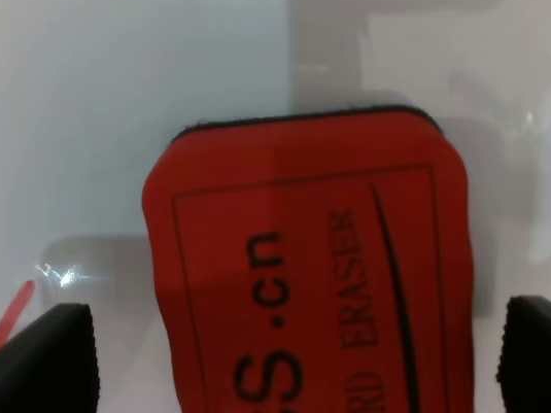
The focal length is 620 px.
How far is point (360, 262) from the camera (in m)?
0.110
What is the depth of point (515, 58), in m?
0.117
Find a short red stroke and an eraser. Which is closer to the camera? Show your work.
Short red stroke: at (7, 319), depth ≈ 13.7 cm
Eraser: at (305, 269), depth ≈ 11.1 cm
Compare the depths: 11.1 < 13.7
Answer: eraser
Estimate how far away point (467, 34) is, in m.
0.116
